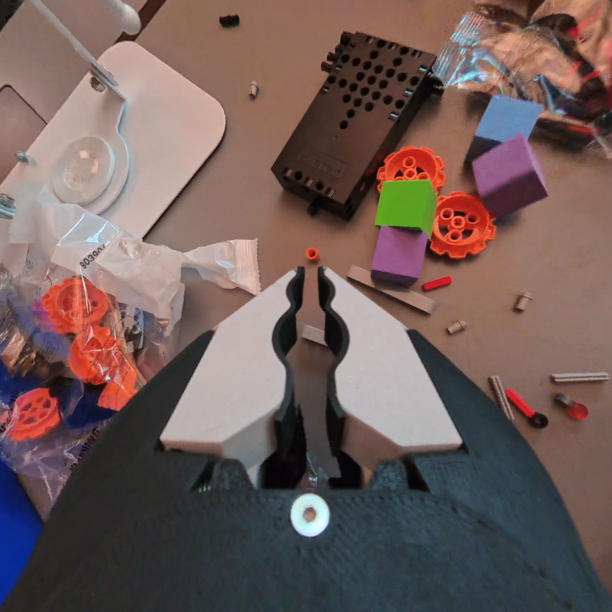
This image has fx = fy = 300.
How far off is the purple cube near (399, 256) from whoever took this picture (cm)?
It's 16.3 cm away.
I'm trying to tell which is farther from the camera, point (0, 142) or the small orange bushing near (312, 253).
Point (0, 142), by depth.
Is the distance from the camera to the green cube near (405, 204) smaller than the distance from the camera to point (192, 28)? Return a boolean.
true
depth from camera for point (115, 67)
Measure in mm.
The camera is 276 mm from point (115, 67).
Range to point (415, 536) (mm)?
Roughly 47 mm from the viewpoint.
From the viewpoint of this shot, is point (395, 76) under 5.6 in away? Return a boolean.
false
